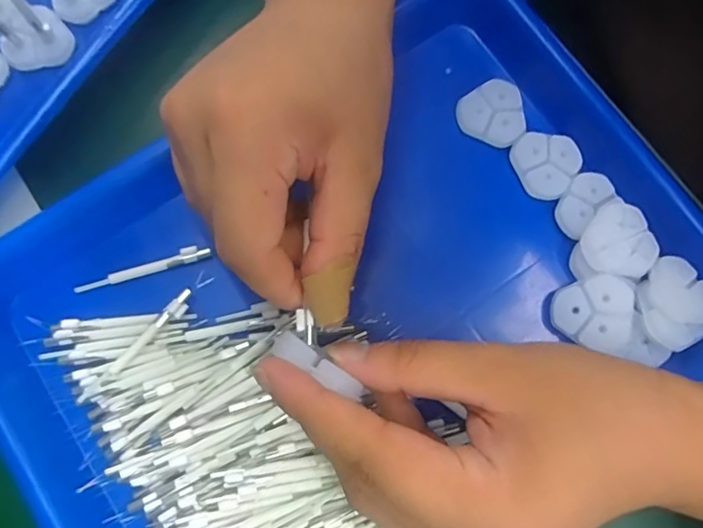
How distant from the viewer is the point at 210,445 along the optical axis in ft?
0.816

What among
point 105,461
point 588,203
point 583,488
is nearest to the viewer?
point 583,488

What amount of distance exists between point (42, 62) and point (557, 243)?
29.9 centimetres

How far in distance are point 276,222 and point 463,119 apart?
6.00 inches

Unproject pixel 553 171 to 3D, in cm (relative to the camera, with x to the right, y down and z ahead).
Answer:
(10.7, -4.9, 28.4)

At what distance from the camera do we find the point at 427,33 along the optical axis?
30.7 centimetres

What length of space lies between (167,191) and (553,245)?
0.206 metres

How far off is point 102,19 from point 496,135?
0.235 m

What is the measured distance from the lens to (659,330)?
0.847ft

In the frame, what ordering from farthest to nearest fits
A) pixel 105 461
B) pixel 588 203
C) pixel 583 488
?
pixel 588 203
pixel 105 461
pixel 583 488

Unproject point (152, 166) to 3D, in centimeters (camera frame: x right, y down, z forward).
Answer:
(-10.0, -4.9, 26.8)

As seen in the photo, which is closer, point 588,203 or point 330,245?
point 330,245

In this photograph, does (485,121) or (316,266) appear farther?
(485,121)

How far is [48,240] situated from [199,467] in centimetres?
13.3

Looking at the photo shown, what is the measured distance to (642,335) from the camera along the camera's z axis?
10.60 inches

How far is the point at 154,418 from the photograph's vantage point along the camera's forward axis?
0.829 ft

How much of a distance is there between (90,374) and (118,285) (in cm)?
4.6

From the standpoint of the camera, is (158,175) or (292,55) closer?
(292,55)

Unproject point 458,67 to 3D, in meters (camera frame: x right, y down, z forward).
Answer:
(0.061, -0.112, 0.305)

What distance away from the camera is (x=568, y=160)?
28.4cm

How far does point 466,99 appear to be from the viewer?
29.2 cm

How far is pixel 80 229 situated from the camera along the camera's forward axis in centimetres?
27.0

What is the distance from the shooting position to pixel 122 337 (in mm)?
265
